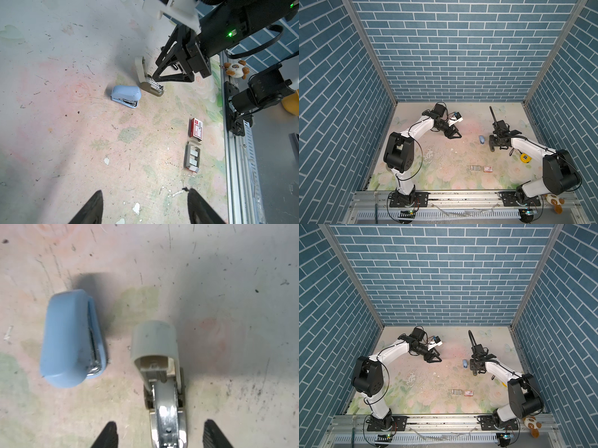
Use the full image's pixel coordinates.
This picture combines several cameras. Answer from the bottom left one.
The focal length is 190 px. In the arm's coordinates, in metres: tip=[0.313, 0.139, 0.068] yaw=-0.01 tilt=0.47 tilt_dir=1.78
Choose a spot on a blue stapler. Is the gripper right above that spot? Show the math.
Blue stapler: at (67, 339)
Going straight down, the gripper lands at: (161, 402)
Offset right in the picture ≈ -0.056 m
Offset up in the picture ≈ 0.041 m
Picture right, in the arm's axes = (cos(yaw), sin(yaw)) = (cos(-0.01), sin(-0.01)) = (1.000, -0.010)
Picture up, in the arm's axes = (-sin(yaw), cos(yaw)) = (0.010, 1.000)
Move = offset right × picture right + offset up × picture up = -0.056 × (1.000, -0.010) + 0.041 × (0.010, 1.000) = (-0.056, 0.042) m
Goal = tip + move = (0.313, 0.139) + (-0.056, 0.042) = (0.257, 0.181) m
Length of the move = √((-0.056)² + 0.042²) = 0.070 m
Lined up (within 0.02 m)? 0.070 ≥ 0.02, so no
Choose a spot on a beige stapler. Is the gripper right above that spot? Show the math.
Beige stapler: at (155, 344)
Going straight down, the gripper lands at: (161, 402)
Offset right in the picture ≈ 0.002 m
Offset up in the picture ≈ 0.042 m
Picture right, in the arm's axes = (cos(yaw), sin(yaw)) = (cos(-0.01), sin(-0.01)) = (1.000, -0.010)
Picture up, in the arm's axes = (-sin(yaw), cos(yaw)) = (0.010, 1.000)
Move = offset right × picture right + offset up × picture up = 0.002 × (1.000, -0.010) + 0.042 × (0.010, 1.000) = (0.002, 0.042) m
Goal = tip + move = (0.313, 0.139) + (0.002, 0.042) = (0.315, 0.181) m
Length of the move = √(0.002² + 0.042²) = 0.042 m
Lined up (within 0.02 m)? 0.042 ≥ 0.02, so no
